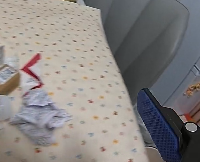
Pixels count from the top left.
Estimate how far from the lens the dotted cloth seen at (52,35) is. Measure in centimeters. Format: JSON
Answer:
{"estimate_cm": 39}
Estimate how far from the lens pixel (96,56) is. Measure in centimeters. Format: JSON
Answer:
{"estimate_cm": 40}
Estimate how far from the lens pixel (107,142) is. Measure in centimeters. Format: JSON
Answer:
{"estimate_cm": 26}
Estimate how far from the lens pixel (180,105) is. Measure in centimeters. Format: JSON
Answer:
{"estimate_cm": 122}
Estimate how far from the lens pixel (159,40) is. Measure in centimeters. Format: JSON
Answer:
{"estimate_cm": 62}
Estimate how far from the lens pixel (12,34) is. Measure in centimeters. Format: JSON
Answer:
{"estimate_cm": 34}
